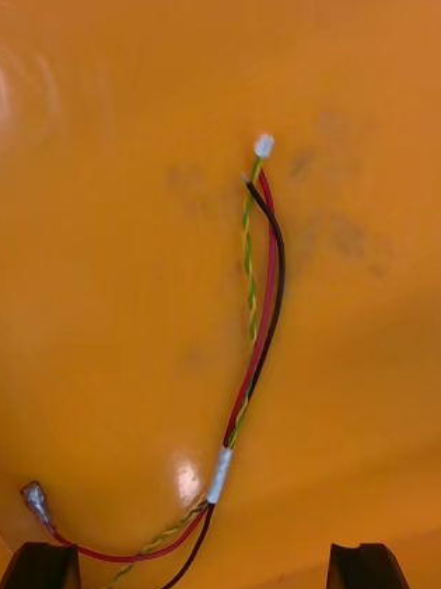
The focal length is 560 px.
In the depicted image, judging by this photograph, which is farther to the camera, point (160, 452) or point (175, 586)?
point (175, 586)

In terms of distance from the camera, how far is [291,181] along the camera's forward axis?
171 millimetres

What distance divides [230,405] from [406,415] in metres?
0.064

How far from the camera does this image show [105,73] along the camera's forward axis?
159 mm

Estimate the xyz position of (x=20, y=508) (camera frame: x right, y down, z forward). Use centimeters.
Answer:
(-7.8, 8.3, 21.3)

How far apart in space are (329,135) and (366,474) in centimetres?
12.6

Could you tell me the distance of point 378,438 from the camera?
0.204 meters

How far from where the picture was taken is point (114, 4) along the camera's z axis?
153 millimetres

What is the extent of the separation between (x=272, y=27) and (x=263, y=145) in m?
0.032

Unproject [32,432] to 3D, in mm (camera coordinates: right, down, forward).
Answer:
(-69, 51, 201)

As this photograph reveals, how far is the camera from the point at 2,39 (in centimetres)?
15.5

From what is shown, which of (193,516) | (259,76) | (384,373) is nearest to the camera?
(259,76)

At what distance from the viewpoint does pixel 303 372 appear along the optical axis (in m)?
0.194

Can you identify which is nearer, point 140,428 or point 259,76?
point 259,76

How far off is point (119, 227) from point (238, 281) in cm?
4.2

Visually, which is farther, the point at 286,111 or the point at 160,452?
the point at 160,452

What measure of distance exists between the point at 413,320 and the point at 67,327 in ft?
0.384

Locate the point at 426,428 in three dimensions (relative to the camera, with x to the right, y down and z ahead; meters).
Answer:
(0.075, 0.049, 0.203)

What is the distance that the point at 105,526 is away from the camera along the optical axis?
217 millimetres

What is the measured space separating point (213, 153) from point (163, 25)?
1.51 inches

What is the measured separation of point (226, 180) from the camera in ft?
0.559

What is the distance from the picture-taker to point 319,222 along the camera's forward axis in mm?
176

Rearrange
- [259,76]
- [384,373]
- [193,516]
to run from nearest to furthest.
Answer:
[259,76] < [384,373] < [193,516]
